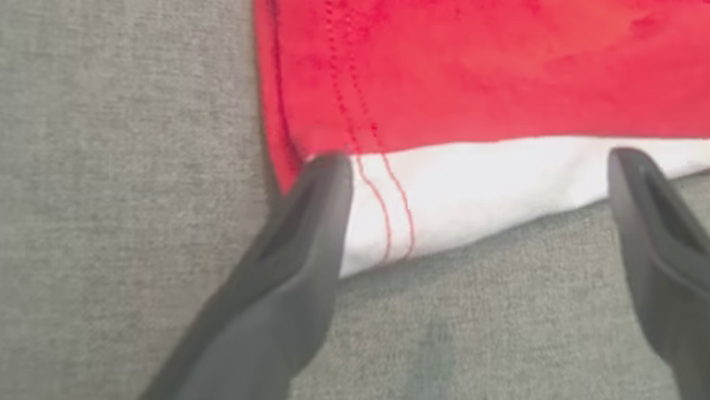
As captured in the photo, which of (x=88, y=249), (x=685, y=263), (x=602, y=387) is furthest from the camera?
(x=602, y=387)

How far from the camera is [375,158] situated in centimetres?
14.0

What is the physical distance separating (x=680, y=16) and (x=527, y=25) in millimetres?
53

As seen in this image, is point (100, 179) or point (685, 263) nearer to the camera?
point (685, 263)

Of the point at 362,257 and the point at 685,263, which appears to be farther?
the point at 362,257

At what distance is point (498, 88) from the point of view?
15.8 cm

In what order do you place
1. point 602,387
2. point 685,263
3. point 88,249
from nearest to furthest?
point 685,263 < point 88,249 < point 602,387

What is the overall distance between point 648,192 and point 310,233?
0.154 feet

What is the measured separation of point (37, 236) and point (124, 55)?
0.124 feet

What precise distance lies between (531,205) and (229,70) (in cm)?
7.5

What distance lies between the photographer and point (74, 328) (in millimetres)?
123

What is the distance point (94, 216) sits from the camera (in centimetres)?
12.7

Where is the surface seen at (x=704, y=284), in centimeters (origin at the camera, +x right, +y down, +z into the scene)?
(4.0, 1.0, 7.1)

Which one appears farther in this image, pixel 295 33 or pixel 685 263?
pixel 295 33

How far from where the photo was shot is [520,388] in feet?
0.49

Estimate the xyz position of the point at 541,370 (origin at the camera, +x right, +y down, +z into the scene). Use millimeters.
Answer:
(44, 41, 153)

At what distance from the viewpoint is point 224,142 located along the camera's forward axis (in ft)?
0.45

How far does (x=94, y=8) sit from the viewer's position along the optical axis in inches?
5.42

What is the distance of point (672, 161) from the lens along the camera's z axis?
174 mm

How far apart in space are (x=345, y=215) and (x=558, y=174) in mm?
77

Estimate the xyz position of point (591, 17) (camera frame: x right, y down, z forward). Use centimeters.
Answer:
(6.9, -5.4, 17.9)

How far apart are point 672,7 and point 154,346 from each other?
173 millimetres

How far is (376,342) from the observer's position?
140mm
